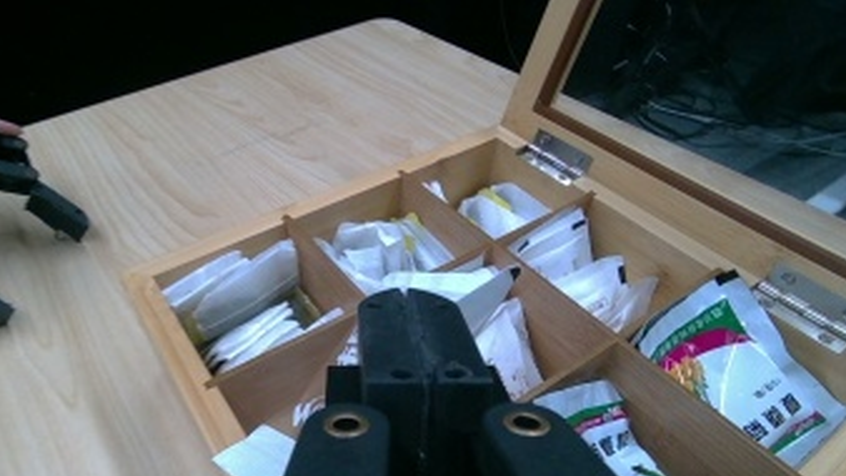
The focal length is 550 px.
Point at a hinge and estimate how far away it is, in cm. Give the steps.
Location: (797, 301)
Opposite edges: (800, 328), (823, 289)
Span in the image = √((823 − 800)² + (328 − 289)²) = 45 px
True span ≈ 1.8 cm
Distance from the camera = focal length × true span ÷ span in the image = 550 × 1.8 ÷ 45 = 22.0 cm
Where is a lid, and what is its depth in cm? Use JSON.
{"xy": [657, 88], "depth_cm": 180.2}
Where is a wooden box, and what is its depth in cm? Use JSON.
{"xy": [682, 214], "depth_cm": 25.5}
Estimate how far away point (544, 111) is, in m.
0.304
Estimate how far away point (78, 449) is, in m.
0.263
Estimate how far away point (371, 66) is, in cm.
55.3
